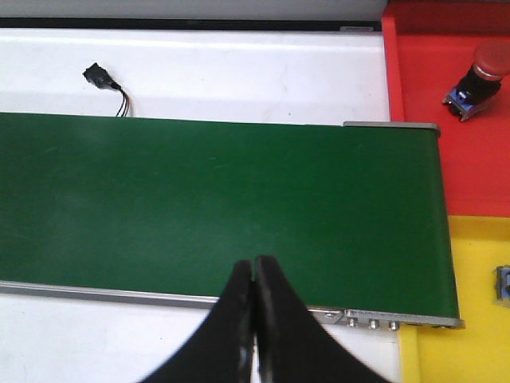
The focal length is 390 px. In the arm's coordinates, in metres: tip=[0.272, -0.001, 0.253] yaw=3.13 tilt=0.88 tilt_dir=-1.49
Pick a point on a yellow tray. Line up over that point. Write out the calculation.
Yellow tray: at (473, 354)
Where the gripper would land: (287, 352)
Error right in the picture: about 0.143 m
Error up in the picture: about 0.000 m
Picture right, in the arm's axes = (cos(yaw), sin(yaw)) = (cos(3.13), sin(3.13)) = (-1.000, 0.012)
Picture up, in the arm's axes = (-sin(yaw), cos(yaw)) = (-0.012, -1.000)
Move = error right * picture right + error up * picture up = 0.143 * (-1.000, 0.012) + 0.000 * (-0.012, -1.000) = (-0.143, 0.002) m
Goal = tip + move = (0.272, -0.001) + (-0.143, 0.002) = (0.129, 0.001) m
Length of the move = sqrt((-0.143)^2 + 0.002^2) = 0.143 m
Lined up already (within 0.02 m)? 0.143 >= 0.02, so no
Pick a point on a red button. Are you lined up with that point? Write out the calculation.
Red button: at (492, 52)
Where the gripper would land: (287, 352)
Error right in the picture: about 0.193 m
Error up in the picture: about 0.230 m
Picture right, in the arm's axes = (cos(yaw), sin(yaw)) = (cos(3.13), sin(3.13)) = (-1.000, 0.012)
Picture up, in the arm's axes = (-sin(yaw), cos(yaw)) = (-0.012, -1.000)
Move = error right * picture right + error up * picture up = 0.193 * (-1.000, 0.012) + 0.230 * (-0.012, -1.000) = (-0.196, -0.228) m
Goal = tip + move = (0.272, -0.001) + (-0.196, -0.228) = (0.076, -0.229) m
Length of the move = sqrt((-0.196)^2 + (-0.228)^2) = 0.301 m
Lined up (within 0.02 m)? 0.301 >= 0.02, so no
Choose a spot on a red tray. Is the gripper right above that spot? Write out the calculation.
Red tray: at (433, 37)
Where the gripper would land: (287, 352)
Error right in the picture: about 0.183 m
Error up in the picture: about 0.325 m
Picture right, in the arm's axes = (cos(yaw), sin(yaw)) = (cos(3.13), sin(3.13)) = (-1.000, 0.012)
Picture up, in the arm's axes = (-sin(yaw), cos(yaw)) = (-0.012, -1.000)
Move = error right * picture right + error up * picture up = 0.183 * (-1.000, 0.012) + 0.325 * (-0.012, -1.000) = (-0.187, -0.323) m
Goal = tip + move = (0.272, -0.001) + (-0.187, -0.323) = (0.085, -0.324) m
Length of the move = sqrt((-0.187)^2 + (-0.323)^2) = 0.373 m
Lined up (within 0.02 m)? 0.373 >= 0.02, so no
